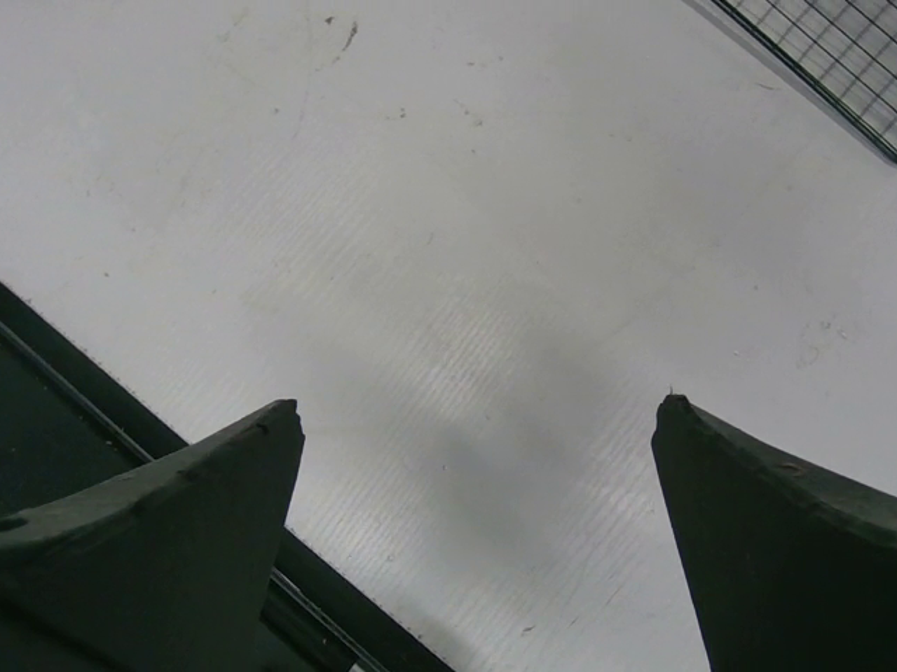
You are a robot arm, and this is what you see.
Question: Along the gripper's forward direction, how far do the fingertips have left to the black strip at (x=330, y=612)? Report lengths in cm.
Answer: The approach-axis offset between the TCP and the black strip at (x=330, y=612) is 1.0 cm.

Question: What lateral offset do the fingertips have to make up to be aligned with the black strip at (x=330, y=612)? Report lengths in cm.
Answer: Measured sideways from the fingers, the position of the black strip at (x=330, y=612) is 7.8 cm to the left.

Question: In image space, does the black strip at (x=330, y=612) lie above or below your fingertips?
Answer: In the picture, the black strip at (x=330, y=612) is below the fingertips.

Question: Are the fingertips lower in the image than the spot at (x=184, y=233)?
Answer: Yes.

